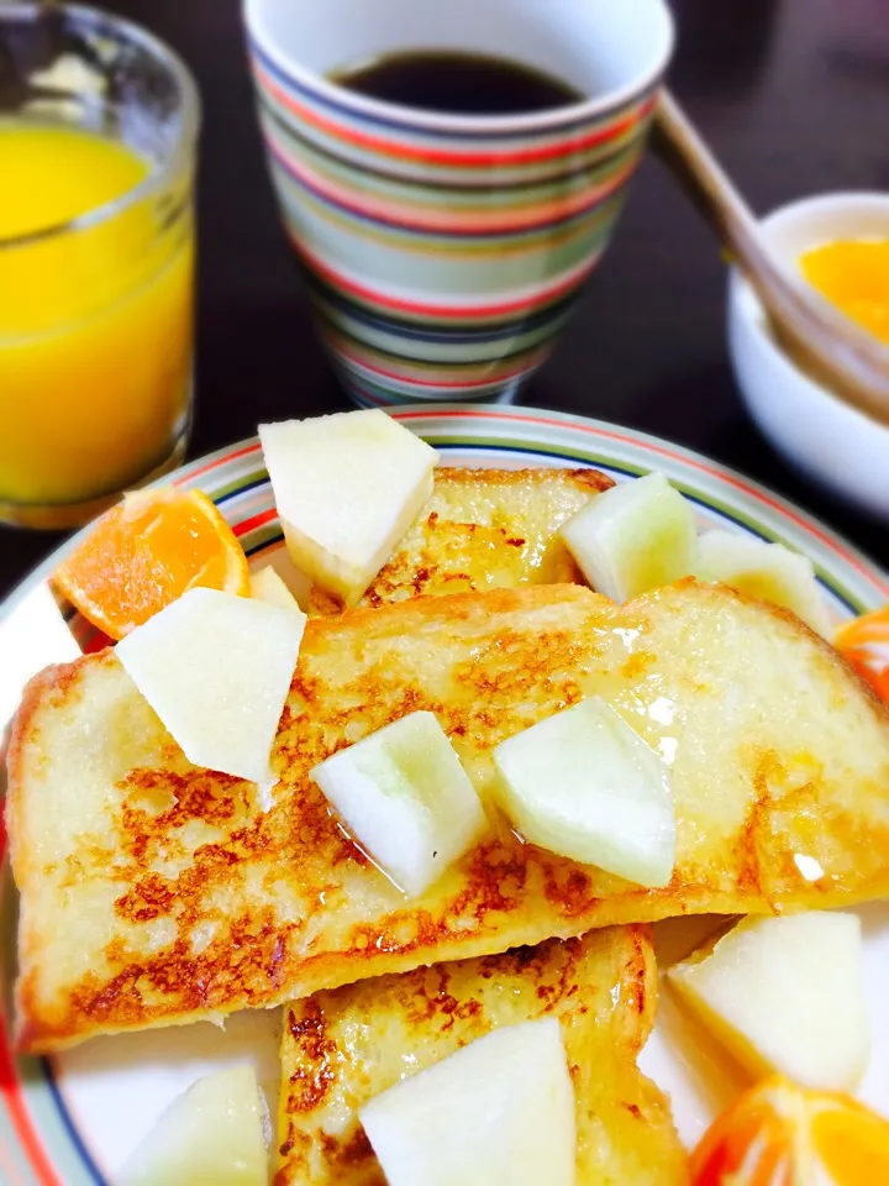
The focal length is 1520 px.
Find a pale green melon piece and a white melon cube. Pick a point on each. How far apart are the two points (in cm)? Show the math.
Pale green melon piece: pixel (590, 792), depth: about 25.4 cm
White melon cube: pixel (785, 997), depth: about 26.0 cm
Offset in the image plane: about 4.9 cm
Depth offset = 26.0 - 25.4 = 0.6 cm
Straight-line distance = sqrt(offset in the image plane^2 + depth offset^2) = sqrt(4.9^2 + 0.6^2) = 4.9 cm
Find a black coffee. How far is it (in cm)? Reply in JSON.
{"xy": [458, 84], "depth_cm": 31.5}
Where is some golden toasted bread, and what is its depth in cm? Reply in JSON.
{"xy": [483, 535], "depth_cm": 31.5}
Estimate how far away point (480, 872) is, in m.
0.26
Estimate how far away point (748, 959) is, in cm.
26.5
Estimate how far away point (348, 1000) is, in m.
0.27
